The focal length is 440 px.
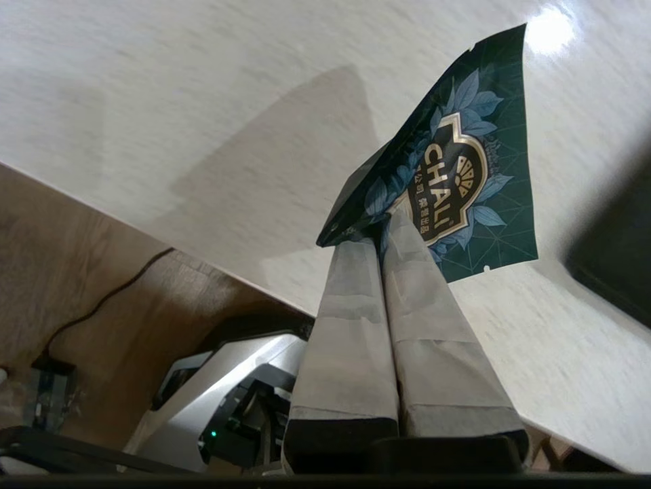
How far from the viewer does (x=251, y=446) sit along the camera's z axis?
103.3 cm

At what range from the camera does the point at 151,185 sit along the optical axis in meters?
0.20

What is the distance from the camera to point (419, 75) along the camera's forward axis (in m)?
0.19

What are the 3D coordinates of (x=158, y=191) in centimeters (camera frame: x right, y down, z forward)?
(-7.6, -2.4, 20.3)

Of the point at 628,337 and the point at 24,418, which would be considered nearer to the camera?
the point at 628,337

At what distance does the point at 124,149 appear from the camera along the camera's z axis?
196mm

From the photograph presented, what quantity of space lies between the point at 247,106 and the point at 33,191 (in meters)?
1.16

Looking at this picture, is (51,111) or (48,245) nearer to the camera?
(51,111)

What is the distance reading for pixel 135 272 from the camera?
1204 millimetres

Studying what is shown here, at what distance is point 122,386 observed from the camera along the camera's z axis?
135.1cm

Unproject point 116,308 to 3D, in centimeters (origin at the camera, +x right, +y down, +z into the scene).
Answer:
(-58.7, 18.1, 124.9)

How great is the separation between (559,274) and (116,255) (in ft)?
3.86

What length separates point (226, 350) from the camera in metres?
1.05

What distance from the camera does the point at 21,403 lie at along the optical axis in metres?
1.39

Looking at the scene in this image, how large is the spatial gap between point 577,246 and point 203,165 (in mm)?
185

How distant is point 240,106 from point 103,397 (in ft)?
4.74

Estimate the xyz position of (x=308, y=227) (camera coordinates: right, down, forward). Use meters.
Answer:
(-0.009, -0.008, 0.212)

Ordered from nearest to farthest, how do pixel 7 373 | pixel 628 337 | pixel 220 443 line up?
pixel 628 337 < pixel 220 443 < pixel 7 373

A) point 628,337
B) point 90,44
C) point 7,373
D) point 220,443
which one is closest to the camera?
point 90,44

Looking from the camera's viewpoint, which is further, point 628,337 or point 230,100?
point 628,337

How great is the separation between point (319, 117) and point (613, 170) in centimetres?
14.2

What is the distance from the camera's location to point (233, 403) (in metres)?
1.06

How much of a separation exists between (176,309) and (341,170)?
3.775ft
